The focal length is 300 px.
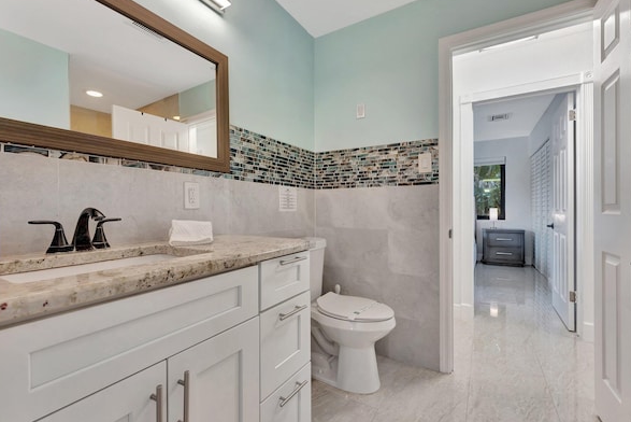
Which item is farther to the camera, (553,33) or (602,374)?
(553,33)

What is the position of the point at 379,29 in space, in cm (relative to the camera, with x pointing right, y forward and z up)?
(47, 215, 132)

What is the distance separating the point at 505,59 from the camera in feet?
8.83

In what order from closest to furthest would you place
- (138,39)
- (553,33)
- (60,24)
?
(60,24)
(138,39)
(553,33)

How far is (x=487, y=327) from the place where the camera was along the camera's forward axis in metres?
2.64

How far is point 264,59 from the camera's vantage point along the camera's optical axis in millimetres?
1951

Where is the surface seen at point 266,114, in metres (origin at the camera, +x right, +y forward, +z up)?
(-0.32, 1.95, 0.63)

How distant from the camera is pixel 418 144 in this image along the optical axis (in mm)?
2016

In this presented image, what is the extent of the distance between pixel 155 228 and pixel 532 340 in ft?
9.17

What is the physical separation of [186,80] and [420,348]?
213 centimetres

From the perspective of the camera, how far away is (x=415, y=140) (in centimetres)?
203

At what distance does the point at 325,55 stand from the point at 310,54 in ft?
0.40

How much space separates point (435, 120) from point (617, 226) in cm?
108

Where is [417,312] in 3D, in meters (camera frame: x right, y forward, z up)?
(0.69, 2.03, -0.68)

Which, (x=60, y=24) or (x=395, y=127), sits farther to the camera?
(x=395, y=127)

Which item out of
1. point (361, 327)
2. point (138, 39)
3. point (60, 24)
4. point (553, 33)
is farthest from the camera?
point (553, 33)

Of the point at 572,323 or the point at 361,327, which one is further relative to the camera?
the point at 572,323

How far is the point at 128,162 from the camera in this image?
1225 millimetres

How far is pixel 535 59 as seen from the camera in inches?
101

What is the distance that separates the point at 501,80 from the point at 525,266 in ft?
12.7

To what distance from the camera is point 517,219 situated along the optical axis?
5497 mm

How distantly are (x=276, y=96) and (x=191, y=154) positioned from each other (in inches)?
33.2

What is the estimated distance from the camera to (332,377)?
1877 mm
